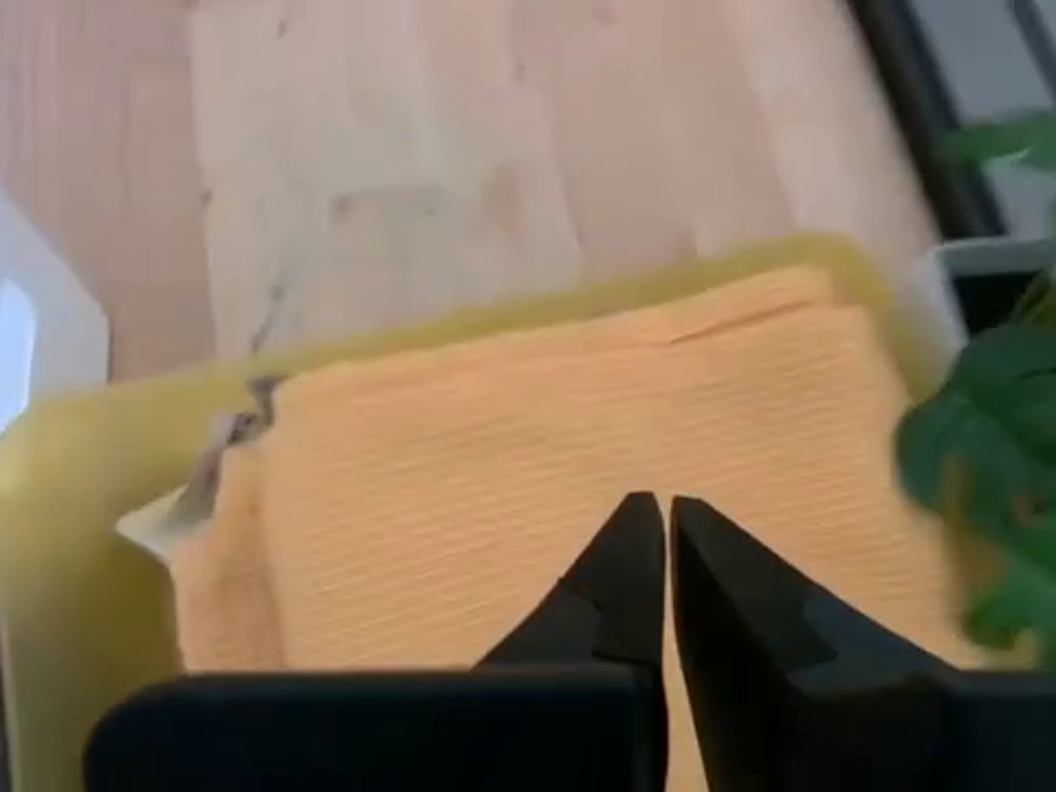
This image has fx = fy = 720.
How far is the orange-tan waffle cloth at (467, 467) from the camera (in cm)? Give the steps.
True size ≈ 16.8 cm
Opposite edges: (225, 468), (889, 466)
Size in pixels = √((889 − 225)² + (468 − 466)²) = 664 px
Distance from the camera = focal length × true size ÷ size in pixels = 720 × 16.8 ÷ 664 = 18.2 cm
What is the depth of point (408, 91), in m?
0.30
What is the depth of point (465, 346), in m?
0.19
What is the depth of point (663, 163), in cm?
30.7
